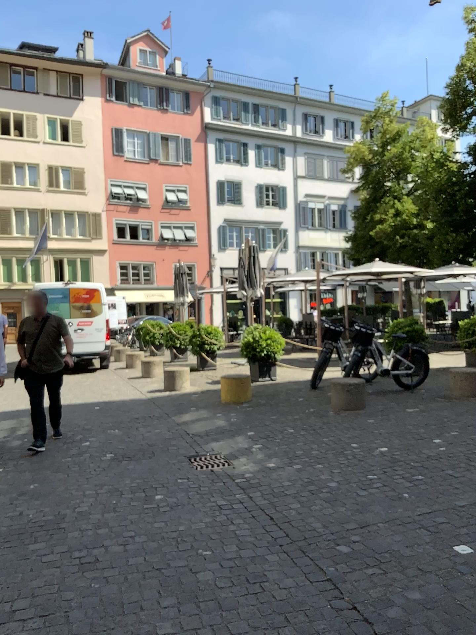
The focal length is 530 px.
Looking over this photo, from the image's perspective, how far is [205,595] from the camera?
8.81 feet

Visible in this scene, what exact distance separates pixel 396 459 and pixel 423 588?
225 cm

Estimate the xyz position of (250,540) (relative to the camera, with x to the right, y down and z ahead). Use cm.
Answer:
(7, 140, 332)

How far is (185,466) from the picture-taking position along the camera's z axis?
4984mm

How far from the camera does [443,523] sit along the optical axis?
3410mm

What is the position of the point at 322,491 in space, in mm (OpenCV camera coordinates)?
(651, 1370, 4164)

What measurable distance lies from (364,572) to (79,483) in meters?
2.62

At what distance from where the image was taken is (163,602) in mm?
2615

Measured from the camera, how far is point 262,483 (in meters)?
4.43

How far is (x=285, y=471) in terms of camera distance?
4.74 metres

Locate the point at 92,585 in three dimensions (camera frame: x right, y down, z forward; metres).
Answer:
(-0.77, 1.41, 2.79)

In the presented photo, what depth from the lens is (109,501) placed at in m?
4.08

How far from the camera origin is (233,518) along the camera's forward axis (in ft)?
12.1

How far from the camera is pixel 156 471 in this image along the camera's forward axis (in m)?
4.84
